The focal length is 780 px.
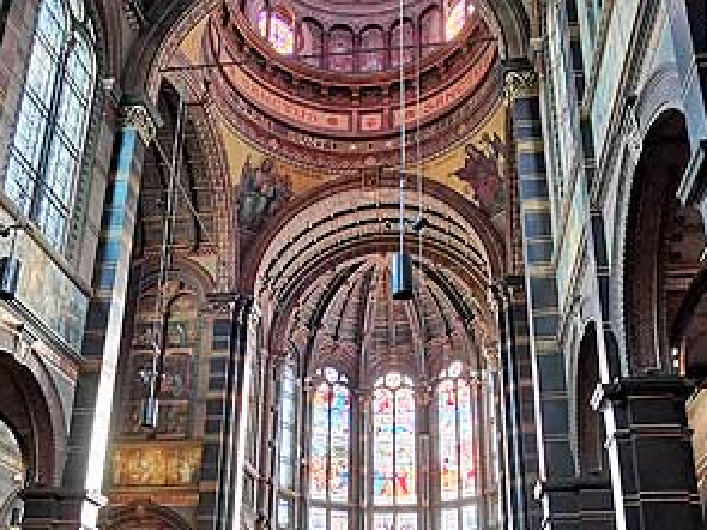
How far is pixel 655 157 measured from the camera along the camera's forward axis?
7.13 meters

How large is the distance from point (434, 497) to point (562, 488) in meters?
18.9

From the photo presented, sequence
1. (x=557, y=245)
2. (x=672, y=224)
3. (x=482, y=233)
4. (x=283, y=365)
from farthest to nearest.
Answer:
(x=283, y=365)
(x=482, y=233)
(x=557, y=245)
(x=672, y=224)

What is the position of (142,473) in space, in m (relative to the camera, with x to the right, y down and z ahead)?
(-5.58, 5.54, 20.26)

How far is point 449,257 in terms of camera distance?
25.6m

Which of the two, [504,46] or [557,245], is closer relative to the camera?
[557,245]

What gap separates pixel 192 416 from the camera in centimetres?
2086

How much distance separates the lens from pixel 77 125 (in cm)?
1446

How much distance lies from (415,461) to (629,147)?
24.2 meters

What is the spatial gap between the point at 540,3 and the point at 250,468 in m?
15.2

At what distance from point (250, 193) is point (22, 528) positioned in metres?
12.7

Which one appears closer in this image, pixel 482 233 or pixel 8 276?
pixel 8 276

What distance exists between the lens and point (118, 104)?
1560 cm

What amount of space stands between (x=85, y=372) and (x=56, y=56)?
5418mm

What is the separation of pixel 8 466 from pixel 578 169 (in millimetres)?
13099

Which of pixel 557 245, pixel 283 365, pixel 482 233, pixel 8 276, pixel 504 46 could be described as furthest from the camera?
pixel 283 365

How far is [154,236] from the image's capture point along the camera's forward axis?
22796 mm

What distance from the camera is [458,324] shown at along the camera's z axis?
101 ft

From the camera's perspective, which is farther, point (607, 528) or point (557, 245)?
point (557, 245)

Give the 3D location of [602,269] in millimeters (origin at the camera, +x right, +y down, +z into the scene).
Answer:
(2787, 80, 8781)

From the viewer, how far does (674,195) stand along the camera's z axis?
7.64m

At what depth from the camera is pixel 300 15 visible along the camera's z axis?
25.3 metres

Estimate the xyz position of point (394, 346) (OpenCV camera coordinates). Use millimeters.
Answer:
(1673, 3446, 32144)
